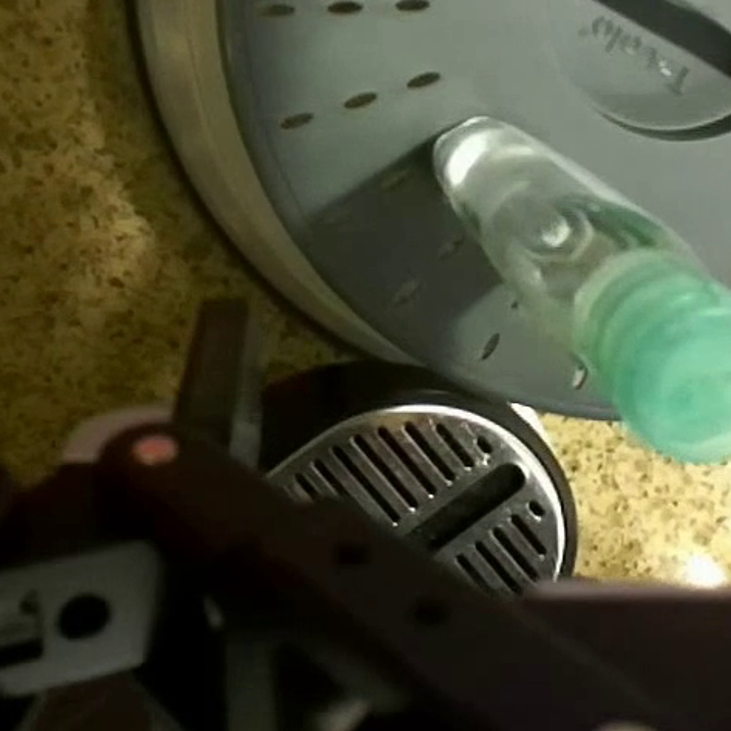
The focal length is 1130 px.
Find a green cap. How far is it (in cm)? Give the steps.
Pixel: (685, 356)
Edge pixels: (630, 430), (722, 287)
Apparent size = √((722 − 630)² + (430 − 287)²) = 170 px
Real size ≈ 2.3 cm
Depth = focal length × real size / apparent size = 1130 × 2.3 / 170 = 15.3 cm
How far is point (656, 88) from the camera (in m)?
0.260
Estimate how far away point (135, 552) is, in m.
0.112
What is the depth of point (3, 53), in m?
0.317
